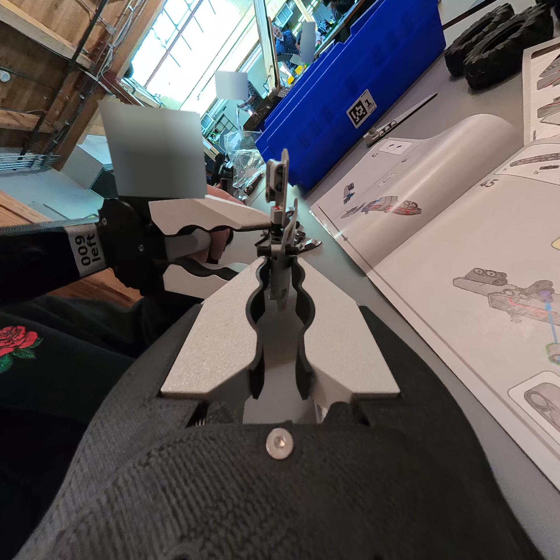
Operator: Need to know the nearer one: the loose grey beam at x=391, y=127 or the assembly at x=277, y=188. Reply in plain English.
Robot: Weighing the loose grey beam at x=391, y=127 against the assembly at x=277, y=188 for camera distance, the nearer is the assembly.
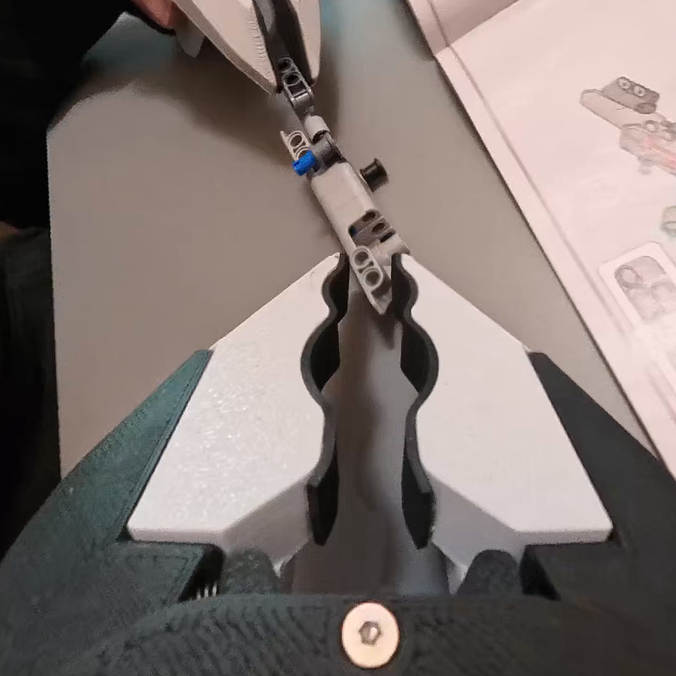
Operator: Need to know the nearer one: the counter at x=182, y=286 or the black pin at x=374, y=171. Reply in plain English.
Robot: Weighing the counter at x=182, y=286 against the black pin at x=374, y=171 for camera distance, the nearer is the black pin.
